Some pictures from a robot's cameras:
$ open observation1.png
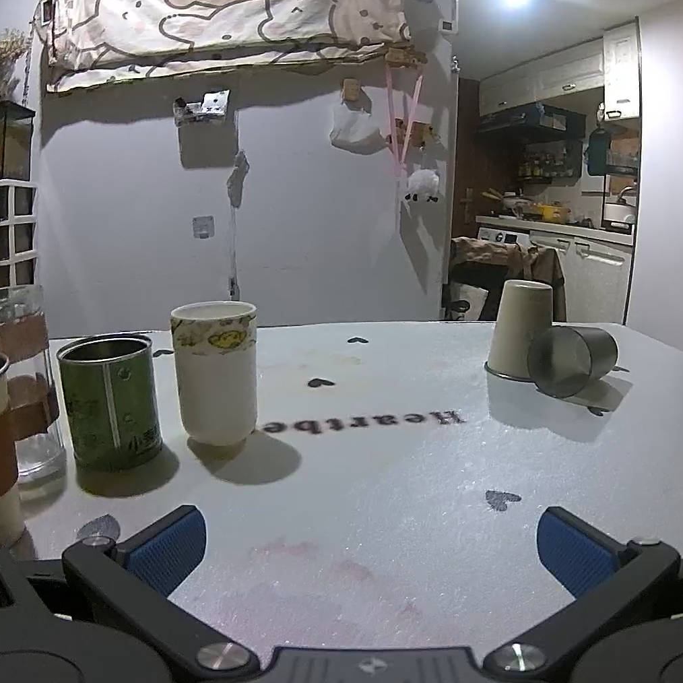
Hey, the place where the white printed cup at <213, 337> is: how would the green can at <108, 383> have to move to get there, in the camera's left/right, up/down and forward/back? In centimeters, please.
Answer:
6.7 centimeters to the right, 3.1 centimeters up, 2.3 centimeters forward.
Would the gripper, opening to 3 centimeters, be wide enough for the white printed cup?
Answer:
No.
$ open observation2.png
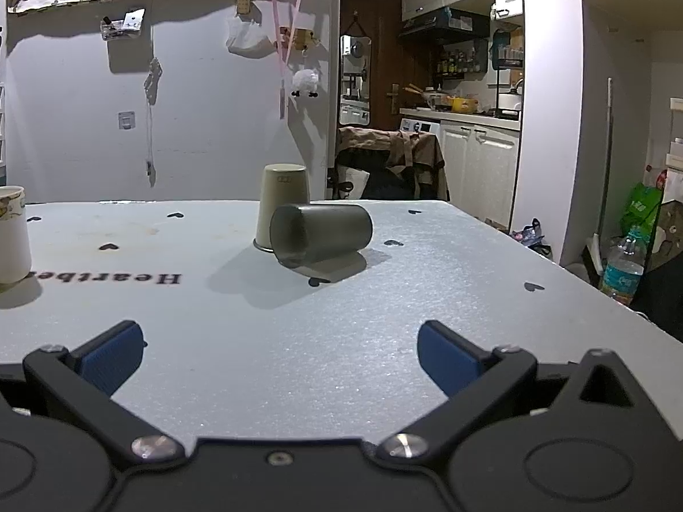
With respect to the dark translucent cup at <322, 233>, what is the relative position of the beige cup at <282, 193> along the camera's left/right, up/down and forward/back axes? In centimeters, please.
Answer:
4.5 centimeters to the left, 4.8 centimeters up, 5.5 centimeters forward.
